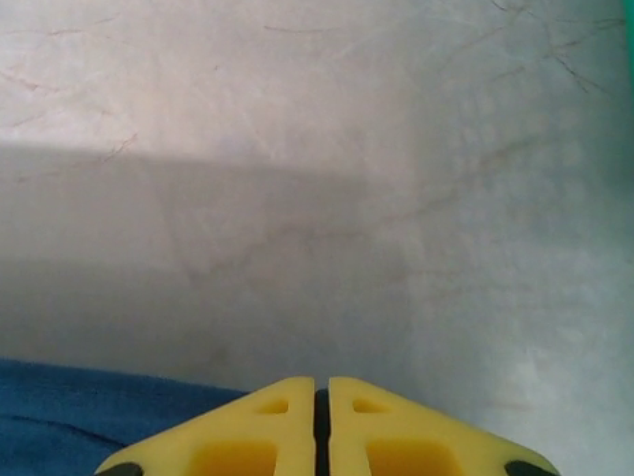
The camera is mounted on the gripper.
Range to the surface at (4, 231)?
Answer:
5.3 in
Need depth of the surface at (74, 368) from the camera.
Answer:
5.5 in
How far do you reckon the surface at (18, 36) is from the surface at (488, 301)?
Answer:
5.4 in
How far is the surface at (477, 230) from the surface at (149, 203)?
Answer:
3.3 in
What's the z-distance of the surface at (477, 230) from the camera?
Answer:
5.4 in
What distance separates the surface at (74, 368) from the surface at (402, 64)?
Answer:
4.5 in
